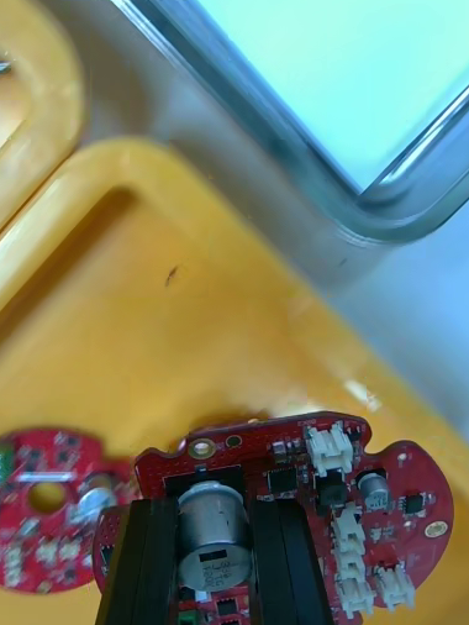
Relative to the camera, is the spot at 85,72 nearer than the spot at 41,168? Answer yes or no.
no
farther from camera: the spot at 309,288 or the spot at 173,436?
the spot at 173,436
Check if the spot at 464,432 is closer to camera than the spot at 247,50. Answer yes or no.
no
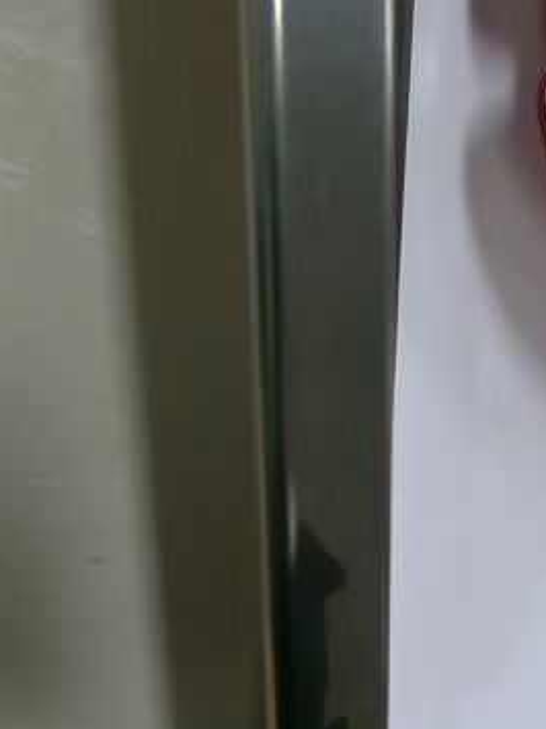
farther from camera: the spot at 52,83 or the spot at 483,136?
the spot at 483,136
